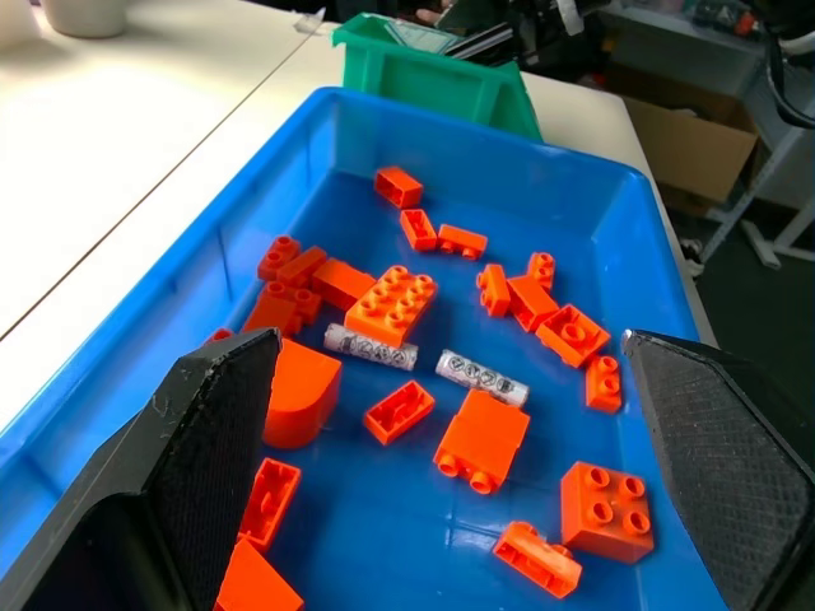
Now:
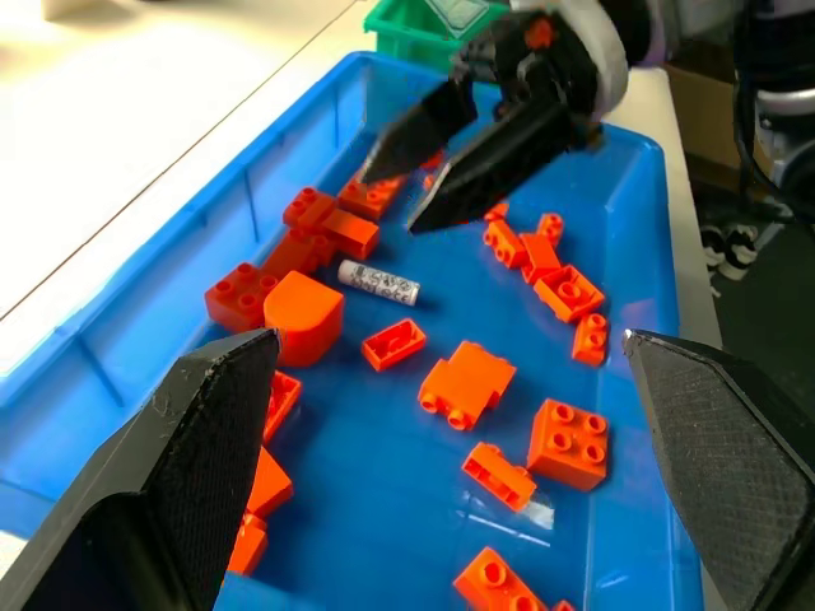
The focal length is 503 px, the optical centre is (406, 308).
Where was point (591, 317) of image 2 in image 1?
[602, 360]
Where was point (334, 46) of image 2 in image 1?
[292, 83]
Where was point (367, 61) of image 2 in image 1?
[336, 97]
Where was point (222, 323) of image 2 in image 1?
hidden
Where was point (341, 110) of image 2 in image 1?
[312, 149]
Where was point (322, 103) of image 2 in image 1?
[293, 144]
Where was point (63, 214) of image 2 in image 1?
out of view
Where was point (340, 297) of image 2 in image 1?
[338, 364]
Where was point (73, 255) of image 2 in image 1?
[9, 331]
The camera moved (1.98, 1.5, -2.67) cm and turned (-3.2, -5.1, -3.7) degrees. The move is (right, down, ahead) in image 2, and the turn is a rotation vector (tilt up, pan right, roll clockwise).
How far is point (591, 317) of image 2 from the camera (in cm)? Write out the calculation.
In image 1: (602, 360)
Lens distortion: small
Without the rotation = (602, 360) rotated by (3.2, 5.1, 3.7) degrees = (651, 348)
Shift in x = 651 - 591 = 60 px
Pixels from centre = 651 - 406 = 245 px
Depth = (focal length * move right - pixels from centre * move ahead) / shift = (503 * 1.98 - 245 * (-2.67)) / 60 = (995.94 - (-654.15)) / 60 = 1650.09 / 60 = 27.5 cm
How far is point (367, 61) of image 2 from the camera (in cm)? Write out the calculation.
In image 1: (336, 97)
Lens distortion: small
Without the rotation = (336, 97) rotated by (3.2, 5.1, 3.7) degrees = (395, 62)
Shift in x = 395 - 367 = 28 px
Pixels from centre = 395 - 406 = -11 px
Depth = (focal length * move right - pixels from centre * move ahead) / shift = (503 * 1.98 - (-11) * (-2.67)) / 28 = (995.94 - 29.37) / 28 = 966.57 / 28 = 34.5 cm
